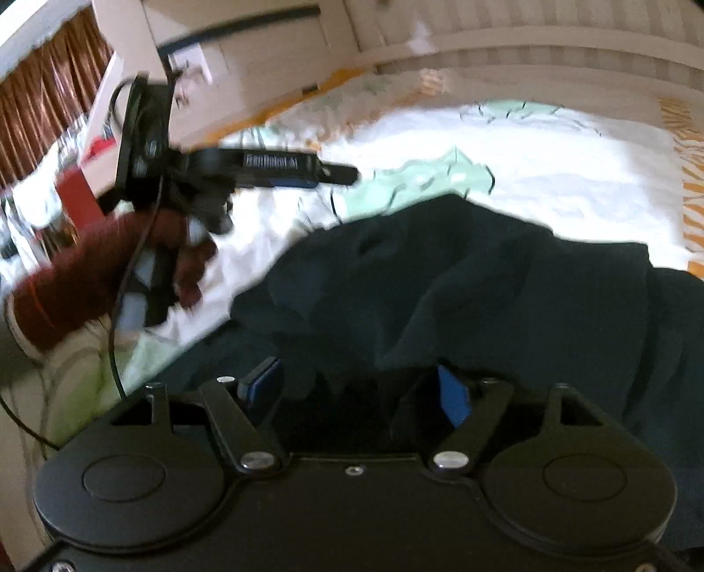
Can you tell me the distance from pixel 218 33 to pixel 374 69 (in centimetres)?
65.4

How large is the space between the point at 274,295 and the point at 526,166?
37.4 cm

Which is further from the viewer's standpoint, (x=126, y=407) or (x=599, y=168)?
(x=599, y=168)

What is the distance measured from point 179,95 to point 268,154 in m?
1.042

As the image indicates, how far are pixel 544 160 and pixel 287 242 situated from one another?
37.4 cm

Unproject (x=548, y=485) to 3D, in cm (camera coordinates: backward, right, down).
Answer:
(-4.5, 3.4, 3.5)

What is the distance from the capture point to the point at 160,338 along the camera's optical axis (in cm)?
30.7

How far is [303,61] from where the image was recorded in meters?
1.058

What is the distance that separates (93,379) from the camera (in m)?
0.279

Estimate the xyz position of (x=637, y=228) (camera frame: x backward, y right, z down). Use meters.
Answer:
(-0.233, 0.275, -0.064)

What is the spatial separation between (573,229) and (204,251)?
31.6cm

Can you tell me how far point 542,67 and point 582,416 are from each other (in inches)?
42.11

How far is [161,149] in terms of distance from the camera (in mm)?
156

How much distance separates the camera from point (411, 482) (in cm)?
5.2

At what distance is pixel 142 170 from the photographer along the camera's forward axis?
0.155m

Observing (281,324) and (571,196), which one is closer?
(281,324)

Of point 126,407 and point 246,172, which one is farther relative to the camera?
point 246,172

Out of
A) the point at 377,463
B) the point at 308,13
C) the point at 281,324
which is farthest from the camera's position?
the point at 308,13

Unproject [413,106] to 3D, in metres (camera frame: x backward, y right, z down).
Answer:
(-0.857, 0.165, -0.553)

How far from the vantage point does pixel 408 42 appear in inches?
37.78

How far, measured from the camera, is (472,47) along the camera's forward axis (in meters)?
0.820

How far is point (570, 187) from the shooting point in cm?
32.3

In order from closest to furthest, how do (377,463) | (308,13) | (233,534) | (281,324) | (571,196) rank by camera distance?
1. (233,534)
2. (377,463)
3. (281,324)
4. (571,196)
5. (308,13)
